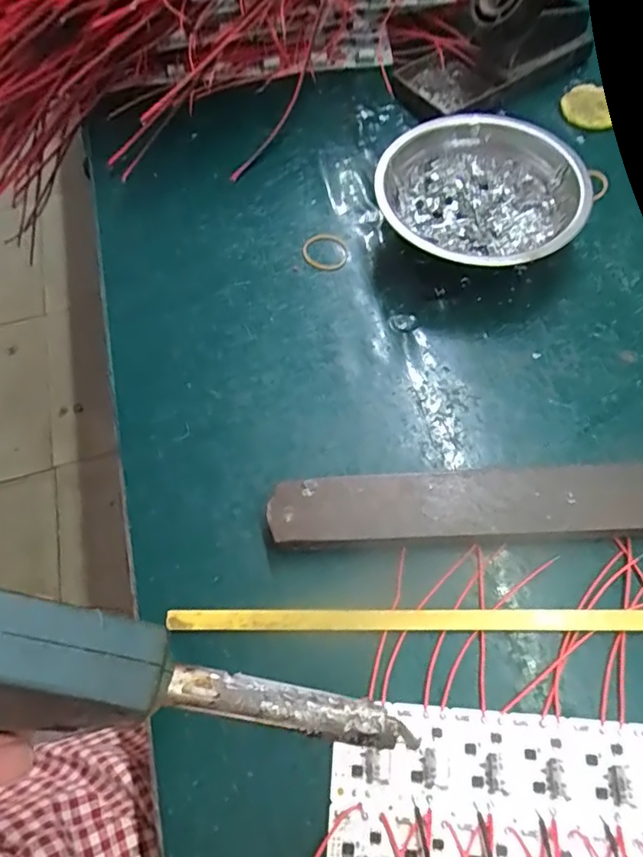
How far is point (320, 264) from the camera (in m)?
0.374
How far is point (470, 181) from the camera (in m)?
0.335
